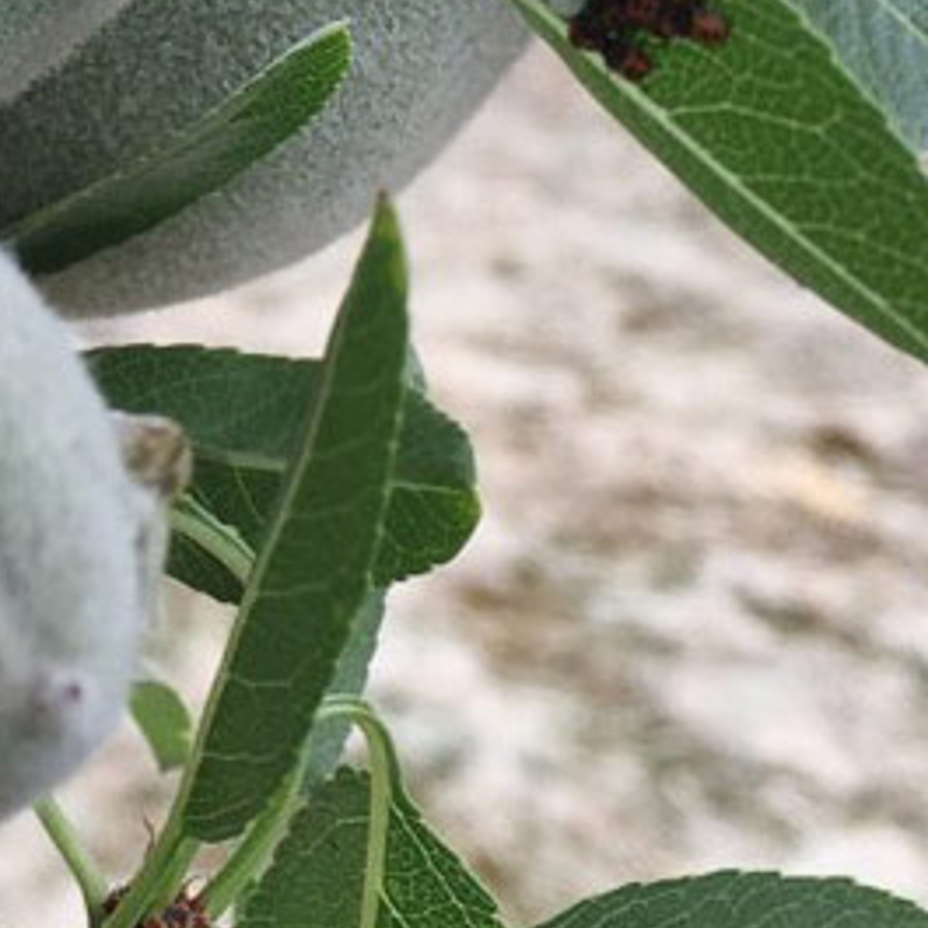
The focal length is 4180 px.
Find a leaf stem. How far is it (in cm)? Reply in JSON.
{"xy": [75, 859], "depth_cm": 18.5}
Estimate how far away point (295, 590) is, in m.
0.155
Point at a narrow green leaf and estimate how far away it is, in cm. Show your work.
Pixel: (306, 558)
Edges: (222, 838), (390, 208)
Apparent span = sqrt((390 - 222)^2 + (838 - 208)^2) = 652 px
Physical span ≈ 2.4 cm
Distance = focal length * physical span / apparent span = 4180 * 2.4 / 652 = 15.4 cm
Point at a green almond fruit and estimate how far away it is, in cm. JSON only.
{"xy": [257, 19], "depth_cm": 18.5}
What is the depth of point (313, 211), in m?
0.191
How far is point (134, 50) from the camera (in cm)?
18.5
